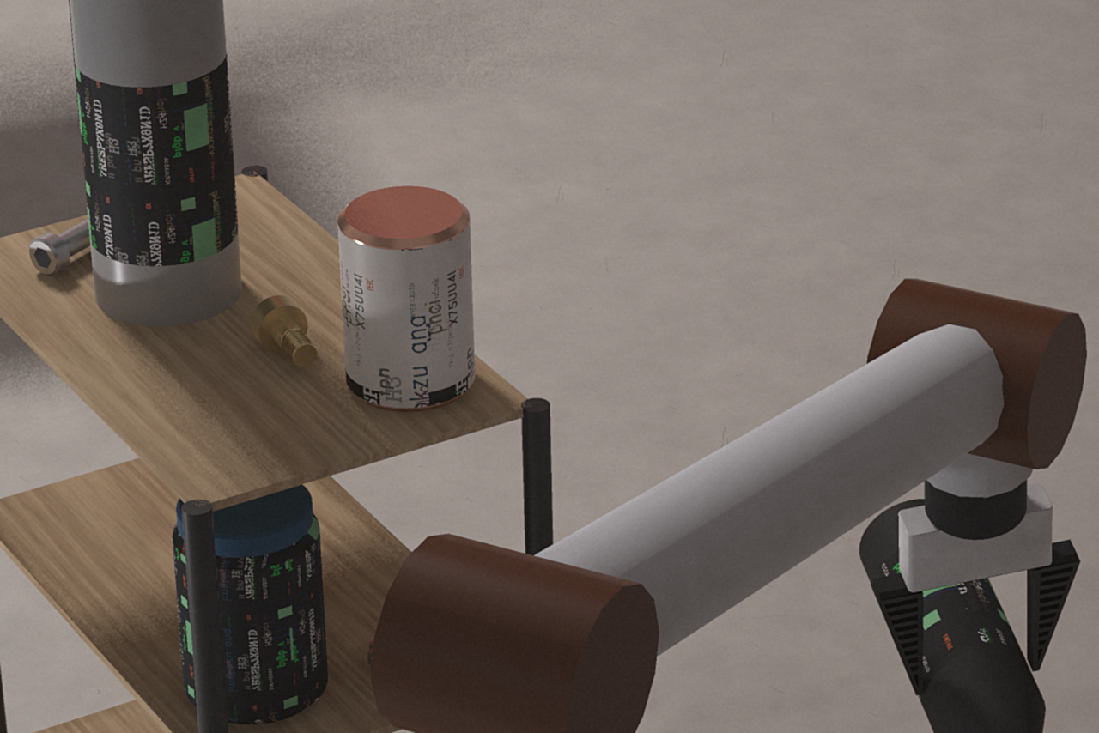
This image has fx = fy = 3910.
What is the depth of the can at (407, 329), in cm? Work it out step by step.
Real size ≈ 12.7 cm
Edge pixels: (402, 186), (410, 411)
Size in pixels = √((410 - 402)² + (411 - 186)²) = 225 px
Distance from the camera = focal length × real size / size in pixels = 3910 × 12.7 / 225 = 220.7 cm
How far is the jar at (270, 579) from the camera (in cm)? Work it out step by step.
Real size ≈ 13.2 cm
Edge pixels: (264, 496), (280, 719)
Size in pixels = √((280 - 264)² + (719 - 496)²) = 224 px
Distance from the camera = focal length × real size / size in pixels = 3910 × 13.2 / 224 = 230.4 cm
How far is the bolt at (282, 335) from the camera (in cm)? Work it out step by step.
Real size ≈ 2.9 cm
Edge pixels: (268, 348), (306, 316)
Size in pixels = √((306 - 268)² + (348 - 316)²) = 50 px
Distance from the camera = focal length × real size / size in pixels = 3910 × 2.9 / 50 = 226.8 cm
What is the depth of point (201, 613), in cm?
214.4
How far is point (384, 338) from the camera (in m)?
2.18
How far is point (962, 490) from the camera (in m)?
2.46
